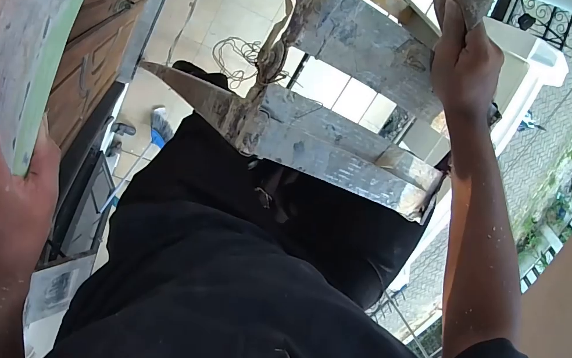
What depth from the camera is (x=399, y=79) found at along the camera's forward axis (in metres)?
0.36

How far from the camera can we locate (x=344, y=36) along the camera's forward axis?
32.3 cm

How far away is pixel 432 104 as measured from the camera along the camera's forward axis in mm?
385

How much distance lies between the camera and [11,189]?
168 mm

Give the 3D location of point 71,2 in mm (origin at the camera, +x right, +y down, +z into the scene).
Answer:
(-123, -112, 170)

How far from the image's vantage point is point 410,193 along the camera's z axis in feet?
1.49

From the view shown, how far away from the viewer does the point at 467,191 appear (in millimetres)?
344

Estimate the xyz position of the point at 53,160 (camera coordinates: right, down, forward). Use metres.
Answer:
(-0.166, -0.015, 0.217)

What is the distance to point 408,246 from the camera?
0.56m

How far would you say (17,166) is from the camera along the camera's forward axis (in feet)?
0.64

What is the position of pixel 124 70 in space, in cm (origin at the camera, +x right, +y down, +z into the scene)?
(-118.7, -85.4, 243.2)

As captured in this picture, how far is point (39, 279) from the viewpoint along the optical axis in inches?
39.70
